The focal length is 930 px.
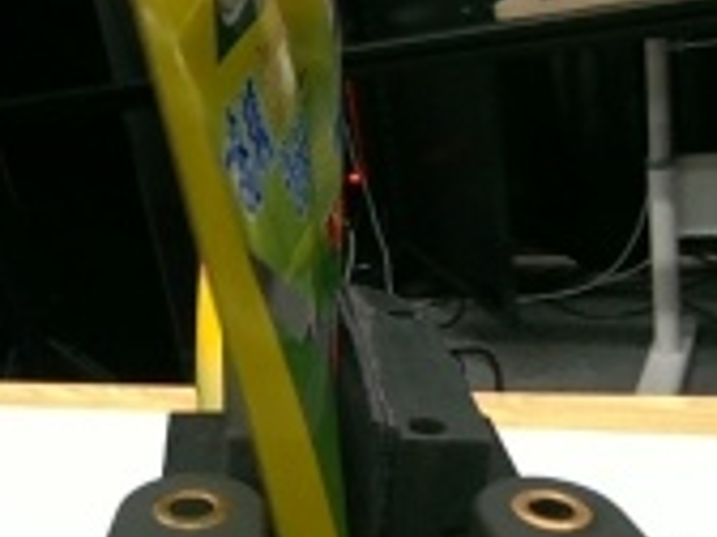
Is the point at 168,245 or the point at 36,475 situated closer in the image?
the point at 36,475

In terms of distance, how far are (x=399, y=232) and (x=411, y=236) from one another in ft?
0.146

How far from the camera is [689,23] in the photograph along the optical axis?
1.062 m

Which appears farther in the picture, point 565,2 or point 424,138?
point 424,138

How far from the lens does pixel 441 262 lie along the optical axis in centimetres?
191.8

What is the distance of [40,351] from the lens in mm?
1607

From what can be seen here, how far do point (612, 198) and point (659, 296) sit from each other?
36.5 cm

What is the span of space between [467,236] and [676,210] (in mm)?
365

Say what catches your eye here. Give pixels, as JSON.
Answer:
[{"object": "pouch", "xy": [275, 138]}]

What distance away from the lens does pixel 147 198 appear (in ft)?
5.624

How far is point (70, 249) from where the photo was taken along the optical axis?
1668mm

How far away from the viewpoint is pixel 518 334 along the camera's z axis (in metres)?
1.963

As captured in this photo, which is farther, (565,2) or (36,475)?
(565,2)

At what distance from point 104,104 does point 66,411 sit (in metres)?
0.849

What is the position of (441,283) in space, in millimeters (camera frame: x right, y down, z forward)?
(163, 33, 1934)

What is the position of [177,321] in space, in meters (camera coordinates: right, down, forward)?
(-0.363, 0.107, 1.814)

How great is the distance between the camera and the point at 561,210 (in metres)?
2.071

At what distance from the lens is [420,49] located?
3.827ft
